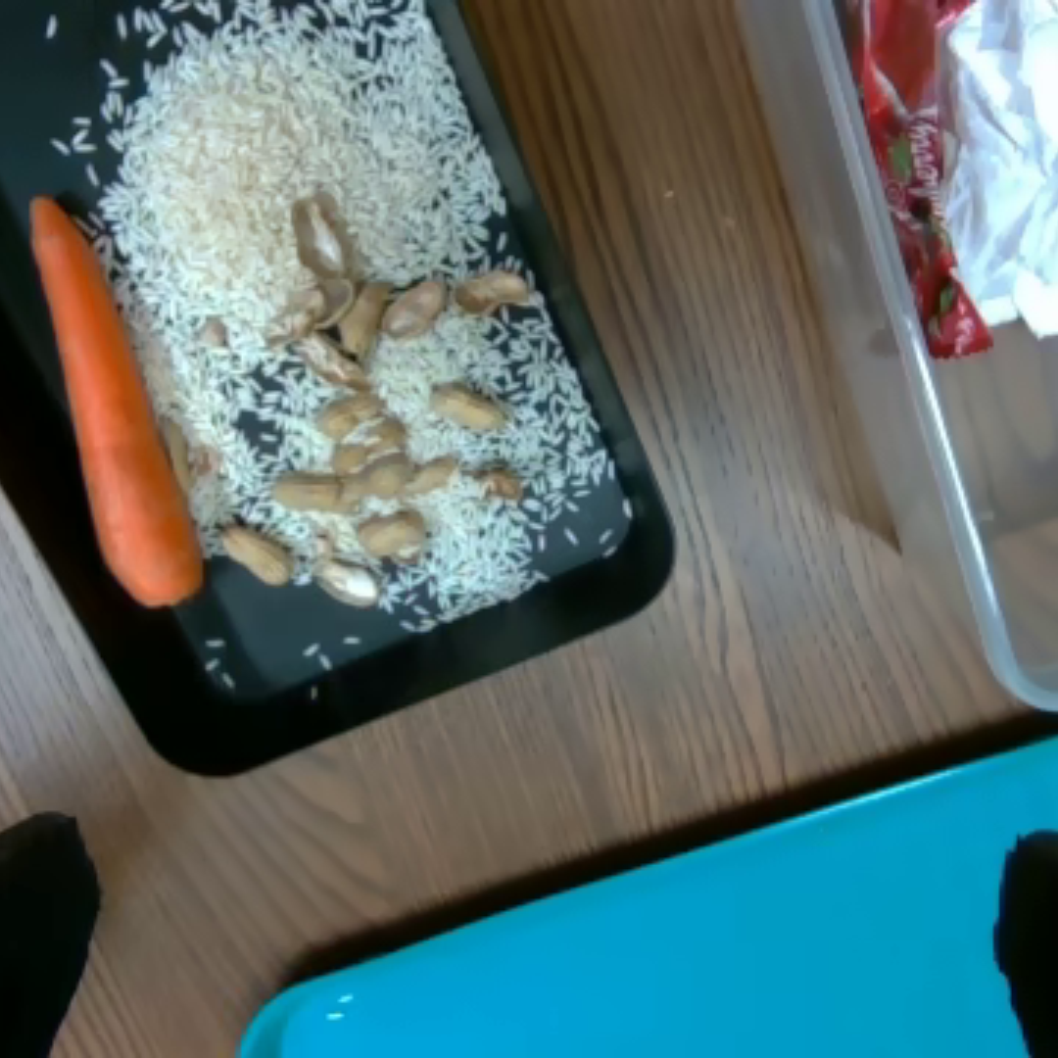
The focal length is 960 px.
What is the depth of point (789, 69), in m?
0.294
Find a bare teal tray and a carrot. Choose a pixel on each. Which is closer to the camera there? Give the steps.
Bare teal tray: pixel (792, 941), depth ≈ 38.4 cm
Carrot: pixel (139, 504), depth ≈ 30.8 cm
Depths: 30.8 < 38.4
Closer to the camera: carrot
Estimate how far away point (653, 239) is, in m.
0.317
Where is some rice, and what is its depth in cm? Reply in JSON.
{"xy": [301, 101], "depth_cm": 29.7}
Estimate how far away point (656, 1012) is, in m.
0.391
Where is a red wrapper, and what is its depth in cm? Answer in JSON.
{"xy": [915, 101], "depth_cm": 26.8}
